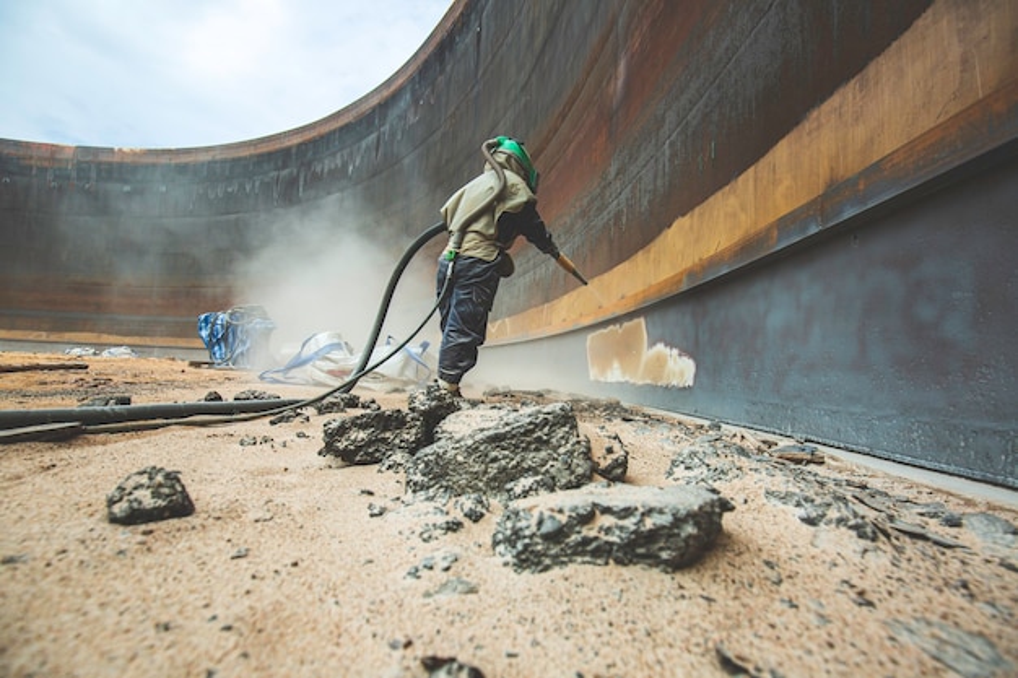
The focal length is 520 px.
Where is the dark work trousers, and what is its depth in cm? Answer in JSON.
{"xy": [464, 312], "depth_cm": 339.1}
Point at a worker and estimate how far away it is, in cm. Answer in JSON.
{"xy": [483, 251], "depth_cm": 340.5}
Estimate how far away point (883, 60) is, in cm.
218.0
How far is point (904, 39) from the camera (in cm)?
209.8
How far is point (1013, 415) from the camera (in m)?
1.81
